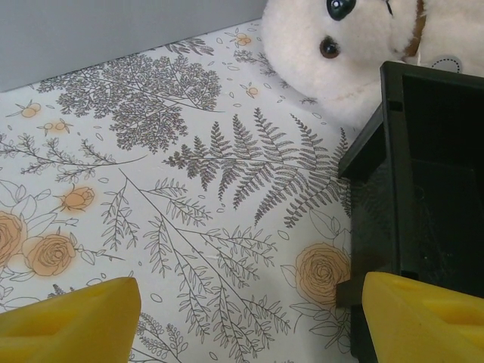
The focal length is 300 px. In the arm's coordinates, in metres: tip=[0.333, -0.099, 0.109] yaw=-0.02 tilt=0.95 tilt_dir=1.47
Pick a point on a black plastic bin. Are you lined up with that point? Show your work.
Black plastic bin: at (437, 234)
Where the gripper would land, going straight down: (233, 312)
Error right in the image ≈ 0.142 m
Error up in the image ≈ 0.049 m
Image right, in the arm's axes = (cos(yaw), sin(yaw)) = (cos(-0.02), sin(-0.02)) = (1.000, -0.020)
Image up, in the arm's axes = (-sin(yaw), cos(yaw)) = (0.020, 1.000)
Move = error right * image right + error up * image up = 0.142 * (1.000, -0.020) + 0.049 * (0.020, 1.000) = (0.143, 0.046) m
Target = tip + move = (0.333, -0.099) + (0.143, 0.046) = (0.476, -0.053) m
Distance to move = sqrt(0.143^2 + 0.046^2) = 0.150 m
Lined up (within 0.02 m)? 0.150 >= 0.02, so no
